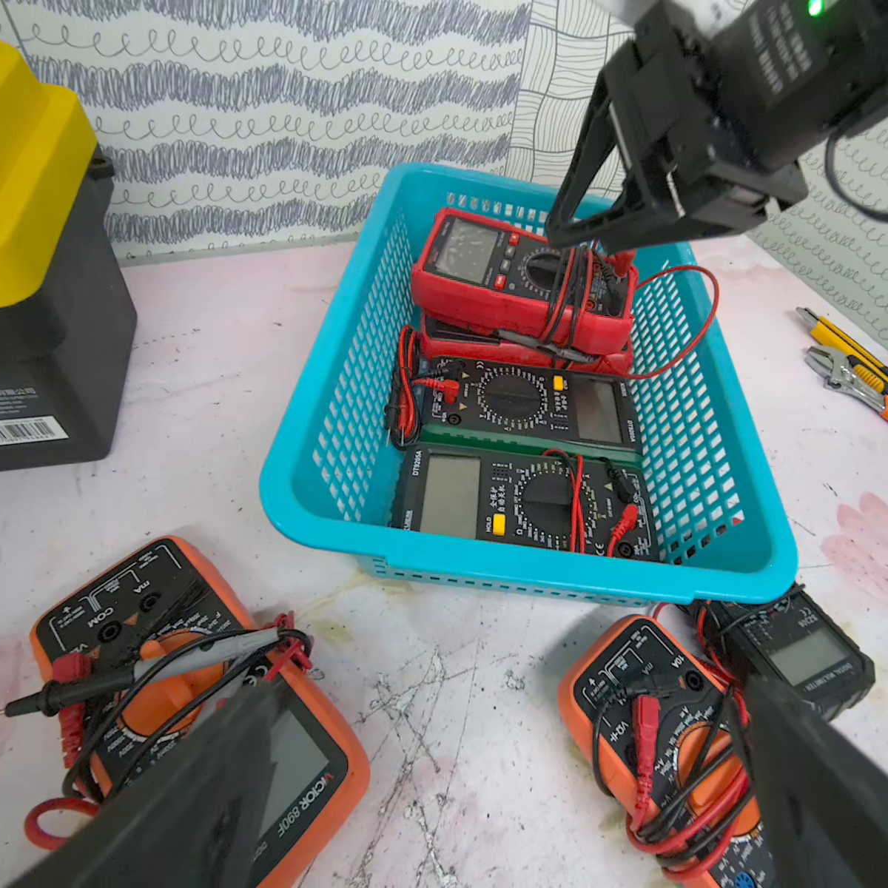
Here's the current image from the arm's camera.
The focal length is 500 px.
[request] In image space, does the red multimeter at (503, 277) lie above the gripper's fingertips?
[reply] yes
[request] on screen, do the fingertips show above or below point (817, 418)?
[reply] below
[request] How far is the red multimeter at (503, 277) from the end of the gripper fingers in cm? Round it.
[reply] 33 centimetres
